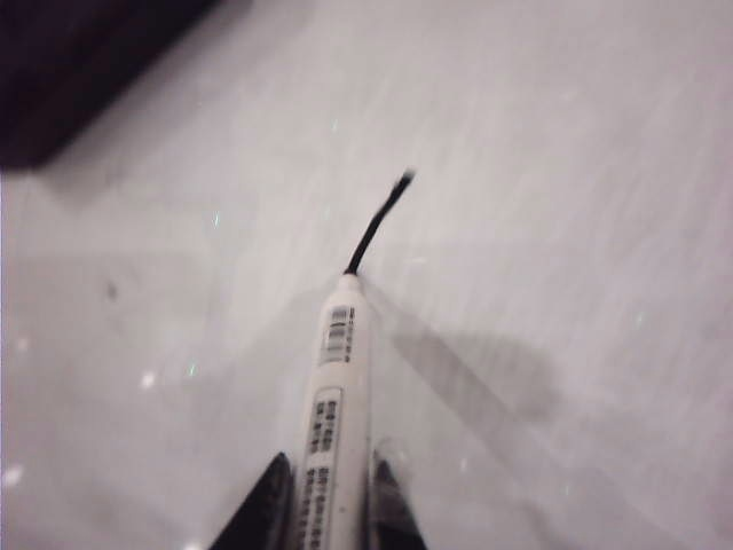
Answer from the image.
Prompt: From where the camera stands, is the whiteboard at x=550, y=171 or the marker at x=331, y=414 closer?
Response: The marker

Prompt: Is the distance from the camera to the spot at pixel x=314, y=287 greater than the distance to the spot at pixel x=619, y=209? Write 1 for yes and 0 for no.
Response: 1

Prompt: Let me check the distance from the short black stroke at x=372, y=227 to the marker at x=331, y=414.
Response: 2.9 inches

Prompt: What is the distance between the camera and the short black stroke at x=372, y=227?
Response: 6.6 inches

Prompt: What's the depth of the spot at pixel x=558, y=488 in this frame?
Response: 7.0 inches

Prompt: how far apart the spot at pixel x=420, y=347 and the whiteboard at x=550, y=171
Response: 2.7 inches

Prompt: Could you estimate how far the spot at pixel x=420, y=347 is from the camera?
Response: 6.9 inches

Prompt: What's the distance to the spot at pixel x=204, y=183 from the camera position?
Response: 7.0 inches

